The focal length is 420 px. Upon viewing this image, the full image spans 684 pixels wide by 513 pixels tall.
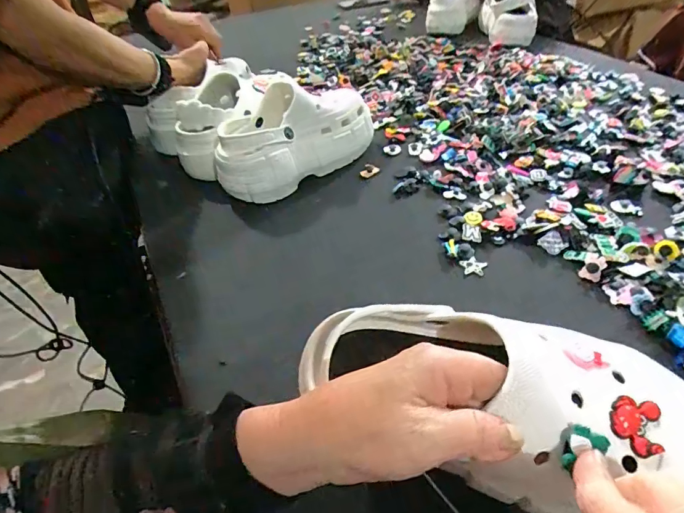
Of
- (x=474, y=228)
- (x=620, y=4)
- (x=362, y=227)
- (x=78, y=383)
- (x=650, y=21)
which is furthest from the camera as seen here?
(x=650, y=21)

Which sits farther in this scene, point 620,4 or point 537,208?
point 620,4

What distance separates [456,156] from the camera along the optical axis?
607 millimetres

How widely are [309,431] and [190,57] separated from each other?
682 millimetres

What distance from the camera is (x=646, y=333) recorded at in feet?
1.232

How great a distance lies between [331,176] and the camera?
60.5 cm

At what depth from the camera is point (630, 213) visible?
0.507 m

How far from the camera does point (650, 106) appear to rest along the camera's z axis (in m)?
0.702

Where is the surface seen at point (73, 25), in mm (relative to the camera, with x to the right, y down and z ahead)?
(-315, -270, 498)

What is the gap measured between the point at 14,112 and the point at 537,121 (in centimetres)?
73.3

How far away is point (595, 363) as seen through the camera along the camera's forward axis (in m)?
0.247

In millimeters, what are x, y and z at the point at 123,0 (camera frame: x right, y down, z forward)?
(-365, -428, 711)

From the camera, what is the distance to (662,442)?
22.1 cm

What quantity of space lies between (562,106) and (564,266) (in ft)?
1.327

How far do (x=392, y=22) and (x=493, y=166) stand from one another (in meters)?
0.823

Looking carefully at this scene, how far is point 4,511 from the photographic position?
24.3cm

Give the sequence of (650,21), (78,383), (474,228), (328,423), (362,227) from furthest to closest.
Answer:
(650,21)
(78,383)
(362,227)
(474,228)
(328,423)

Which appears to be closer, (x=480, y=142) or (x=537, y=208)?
(x=537, y=208)

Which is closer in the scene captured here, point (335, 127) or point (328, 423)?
point (328, 423)

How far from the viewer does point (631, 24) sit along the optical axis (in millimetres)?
2066

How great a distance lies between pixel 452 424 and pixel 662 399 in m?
0.135

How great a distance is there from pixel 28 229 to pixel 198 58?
0.389 m

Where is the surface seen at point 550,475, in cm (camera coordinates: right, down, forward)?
(11.0, 11.6, 22.4)
